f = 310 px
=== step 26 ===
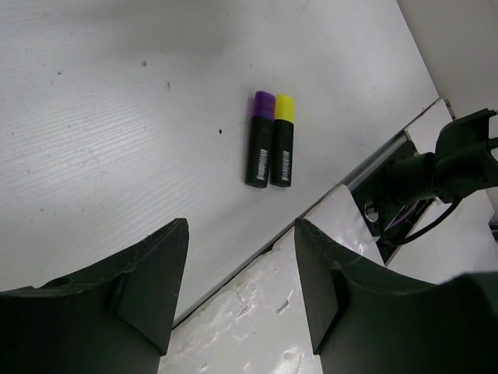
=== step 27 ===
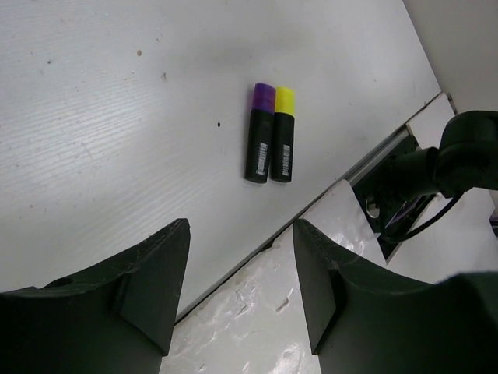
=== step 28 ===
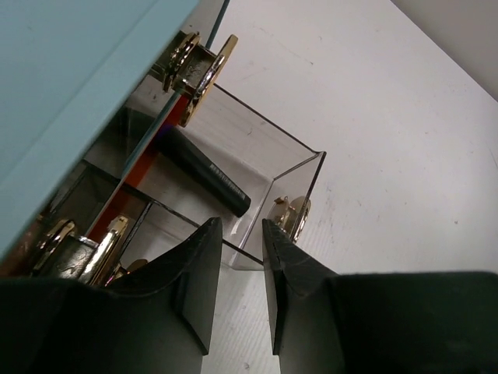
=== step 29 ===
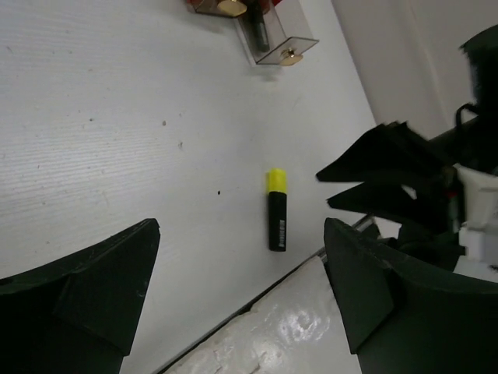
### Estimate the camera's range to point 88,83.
0.267 meters.

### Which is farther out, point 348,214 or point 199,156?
Point 348,214.

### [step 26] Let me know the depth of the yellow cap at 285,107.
0.342 meters.

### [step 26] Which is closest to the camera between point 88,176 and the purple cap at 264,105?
Point 88,176.

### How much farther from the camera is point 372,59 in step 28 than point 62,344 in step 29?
0.262 meters.

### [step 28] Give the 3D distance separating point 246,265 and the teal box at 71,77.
0.178 meters.

